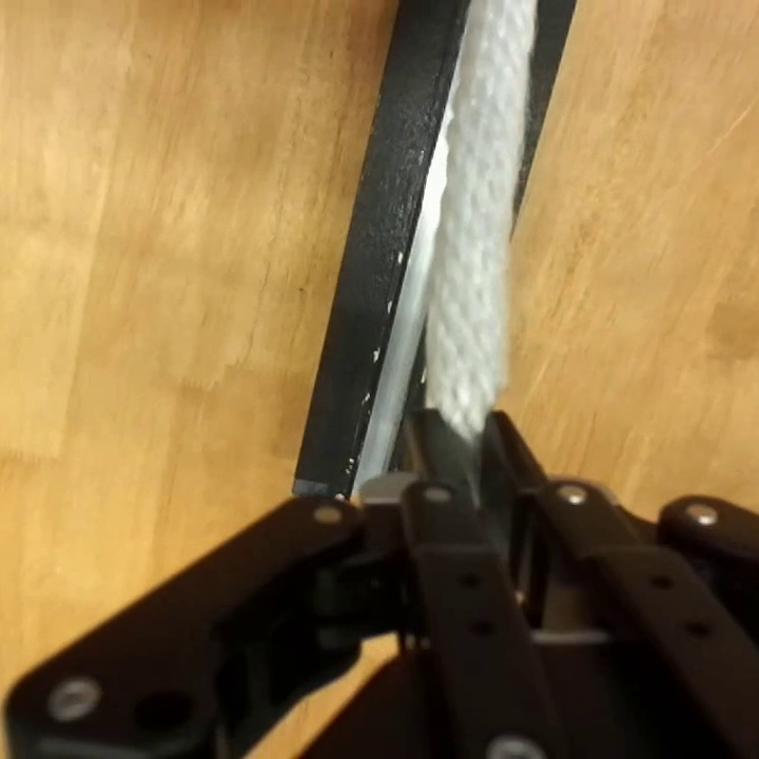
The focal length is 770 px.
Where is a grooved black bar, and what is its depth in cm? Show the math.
Position in the image: (336, 449)
Endpoints: (347, 239), (406, 252)
Span in the image = √((406 - 347)² + (252 - 239)²) = 60 px
Actual span ≈ 2.6 cm
Depth = focal length × actual span / span in the image = 770 × 2.6 / 60 = 33.4 cm
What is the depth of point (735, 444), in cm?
40.2
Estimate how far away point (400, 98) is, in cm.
31.0
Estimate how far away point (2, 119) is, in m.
0.373
